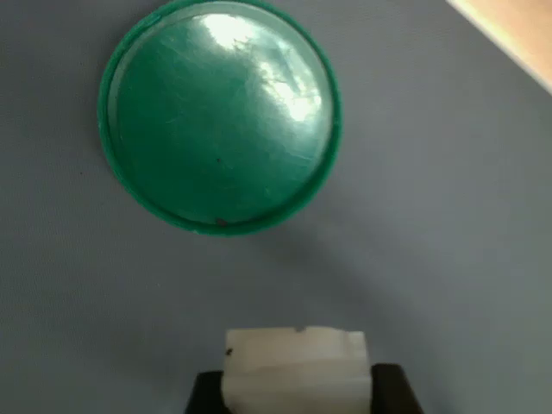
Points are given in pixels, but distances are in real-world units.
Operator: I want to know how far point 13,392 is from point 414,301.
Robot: 189mm
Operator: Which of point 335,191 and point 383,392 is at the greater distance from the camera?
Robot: point 335,191
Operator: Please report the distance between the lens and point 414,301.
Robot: 239mm
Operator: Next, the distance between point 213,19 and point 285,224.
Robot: 86mm
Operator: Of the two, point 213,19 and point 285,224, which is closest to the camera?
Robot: point 213,19
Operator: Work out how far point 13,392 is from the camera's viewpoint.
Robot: 243mm
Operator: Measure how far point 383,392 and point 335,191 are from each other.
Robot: 128mm
